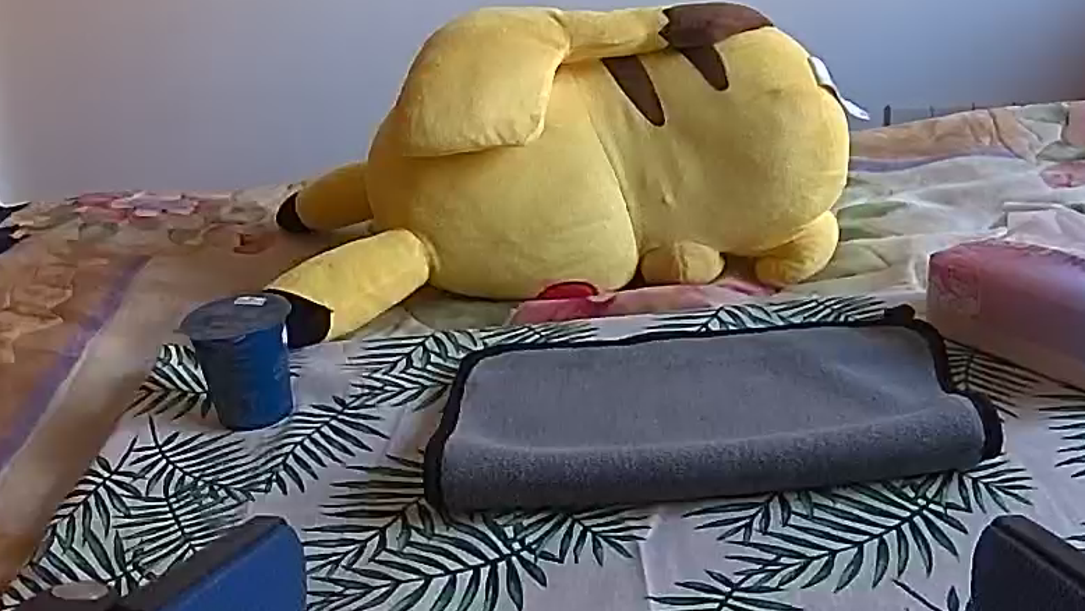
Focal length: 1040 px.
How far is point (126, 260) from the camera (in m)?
0.857
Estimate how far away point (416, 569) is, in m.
0.455
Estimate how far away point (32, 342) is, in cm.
69.0
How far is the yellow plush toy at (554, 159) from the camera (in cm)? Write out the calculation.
Physical size ≈ 21.7 cm
Edge pixels: (536, 8), (569, 282)
Apparent size = sqrt((569 - 536)^2 + (282 - 8)^2) = 276 px
Distance from the camera = focal length * physical size / apparent size = 1040 * 21.7 / 276 = 81.8 cm
